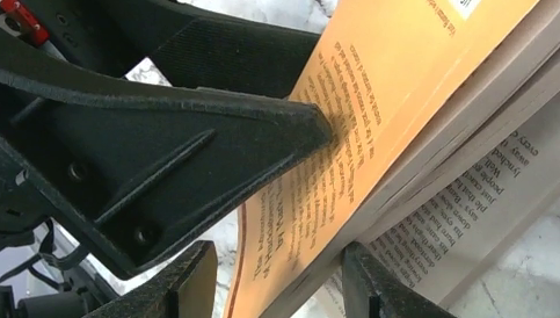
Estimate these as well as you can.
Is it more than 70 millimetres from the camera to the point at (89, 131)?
Yes.
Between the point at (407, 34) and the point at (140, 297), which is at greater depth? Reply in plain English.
I'd go with the point at (407, 34).
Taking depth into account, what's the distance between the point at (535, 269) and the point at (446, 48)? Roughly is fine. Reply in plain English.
Around 78 millimetres.
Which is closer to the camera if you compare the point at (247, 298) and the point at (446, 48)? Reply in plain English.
That would be the point at (446, 48).
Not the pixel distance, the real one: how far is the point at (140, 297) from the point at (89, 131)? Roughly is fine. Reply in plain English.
roughly 78 millimetres
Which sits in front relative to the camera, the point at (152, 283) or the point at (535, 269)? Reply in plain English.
The nearer one is the point at (152, 283).
